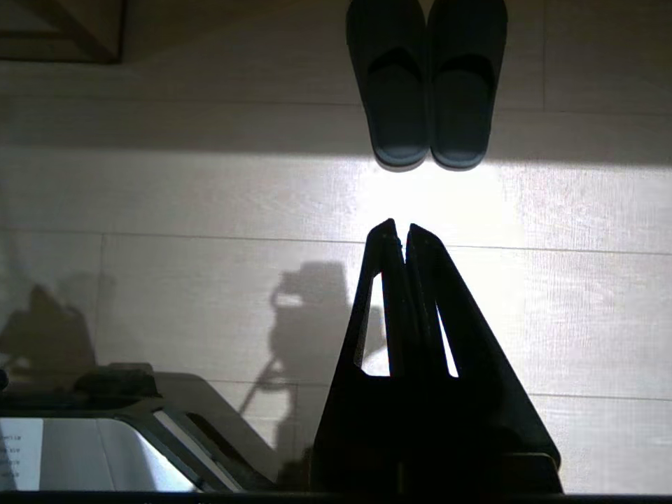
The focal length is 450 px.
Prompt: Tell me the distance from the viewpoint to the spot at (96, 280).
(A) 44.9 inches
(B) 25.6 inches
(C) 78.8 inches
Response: (B) 25.6 inches

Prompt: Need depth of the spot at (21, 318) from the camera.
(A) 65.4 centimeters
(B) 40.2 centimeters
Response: (A) 65.4 centimeters

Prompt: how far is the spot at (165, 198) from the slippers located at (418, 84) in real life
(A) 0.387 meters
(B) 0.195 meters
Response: (A) 0.387 meters

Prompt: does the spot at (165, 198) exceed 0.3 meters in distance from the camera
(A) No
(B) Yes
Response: (B) Yes

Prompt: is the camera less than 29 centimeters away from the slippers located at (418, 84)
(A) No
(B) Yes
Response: (A) No

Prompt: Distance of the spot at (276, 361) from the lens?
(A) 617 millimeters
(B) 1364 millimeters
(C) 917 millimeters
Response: (A) 617 millimeters

